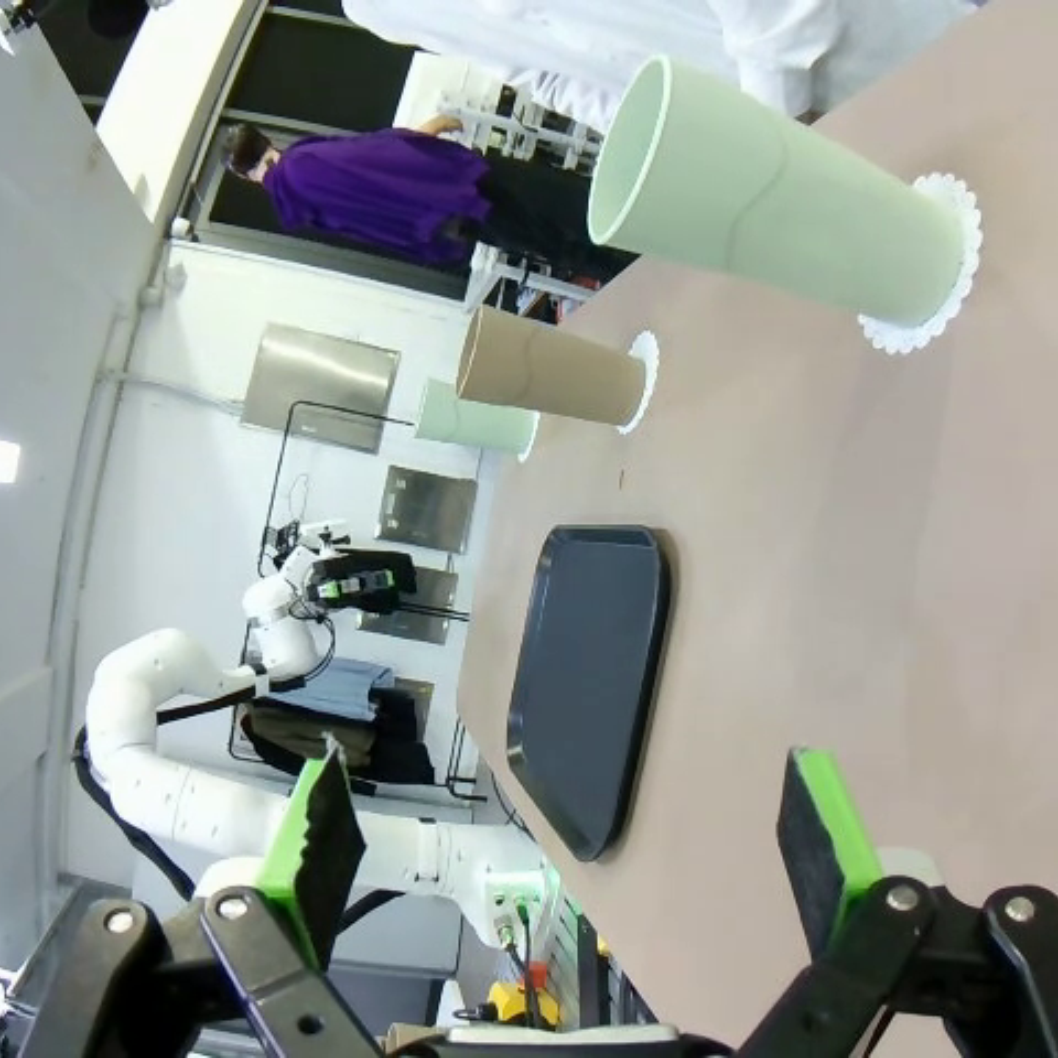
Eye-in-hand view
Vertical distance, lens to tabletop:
9.5 inches.
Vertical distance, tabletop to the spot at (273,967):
9.5 inches.
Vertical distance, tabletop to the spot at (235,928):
9.7 inches.
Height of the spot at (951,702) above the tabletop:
0.0 inches.
